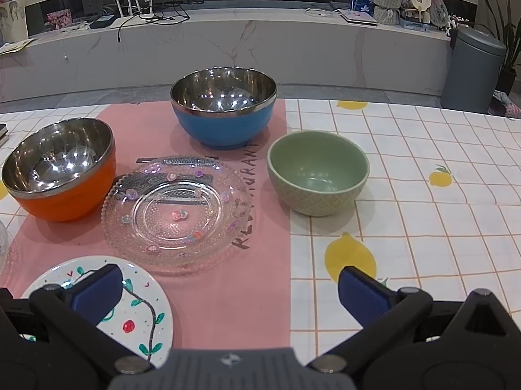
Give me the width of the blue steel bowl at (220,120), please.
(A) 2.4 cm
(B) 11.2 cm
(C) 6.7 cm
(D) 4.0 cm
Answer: (B)
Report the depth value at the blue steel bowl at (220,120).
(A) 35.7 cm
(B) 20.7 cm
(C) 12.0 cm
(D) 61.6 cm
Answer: (A)
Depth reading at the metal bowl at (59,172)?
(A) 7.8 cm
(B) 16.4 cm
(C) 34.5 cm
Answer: (C)
